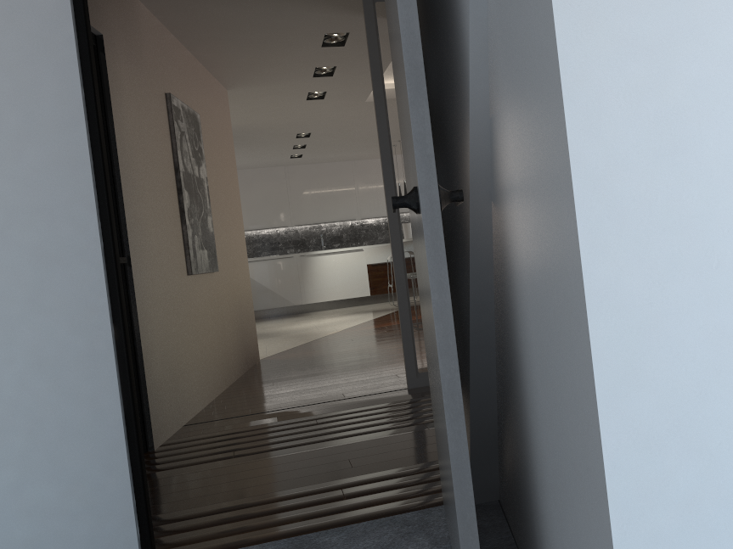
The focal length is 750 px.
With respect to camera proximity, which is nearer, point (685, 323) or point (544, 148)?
point (685, 323)

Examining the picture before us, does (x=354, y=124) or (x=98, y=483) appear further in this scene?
(x=354, y=124)

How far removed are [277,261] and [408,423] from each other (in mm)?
9051

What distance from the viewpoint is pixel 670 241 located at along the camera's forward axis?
93 cm

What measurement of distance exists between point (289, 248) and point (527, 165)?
12.2 metres

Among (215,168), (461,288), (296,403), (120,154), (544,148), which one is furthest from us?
(215,168)

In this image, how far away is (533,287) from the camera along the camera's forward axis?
131cm

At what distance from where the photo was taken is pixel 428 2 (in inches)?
79.8

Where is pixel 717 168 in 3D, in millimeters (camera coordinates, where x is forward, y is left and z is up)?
(926, -459, 139)

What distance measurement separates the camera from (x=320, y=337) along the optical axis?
27.7 ft

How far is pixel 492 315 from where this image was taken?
197 cm

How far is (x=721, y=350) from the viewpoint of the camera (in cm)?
93

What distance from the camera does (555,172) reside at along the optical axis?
3.37ft

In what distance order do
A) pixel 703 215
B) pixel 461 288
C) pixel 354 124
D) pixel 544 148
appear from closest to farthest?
pixel 703 215 → pixel 544 148 → pixel 461 288 → pixel 354 124

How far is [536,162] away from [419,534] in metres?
1.48

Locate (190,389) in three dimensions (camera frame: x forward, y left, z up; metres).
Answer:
(4.74, 1.05, -0.69)

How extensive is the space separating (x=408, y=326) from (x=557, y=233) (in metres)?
3.62

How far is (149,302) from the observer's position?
4.16 m

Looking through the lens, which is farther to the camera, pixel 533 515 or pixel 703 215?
pixel 533 515

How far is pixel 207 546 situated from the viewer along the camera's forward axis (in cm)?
248

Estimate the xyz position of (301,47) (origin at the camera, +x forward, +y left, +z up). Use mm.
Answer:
(5832, 494, 1750)

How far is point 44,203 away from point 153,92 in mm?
2584

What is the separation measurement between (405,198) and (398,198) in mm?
15
